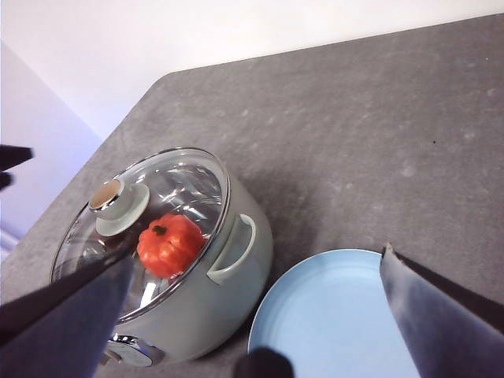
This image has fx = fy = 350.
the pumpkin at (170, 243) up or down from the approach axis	Down.
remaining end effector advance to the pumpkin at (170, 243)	9.9 inches.
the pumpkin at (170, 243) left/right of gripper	Left.
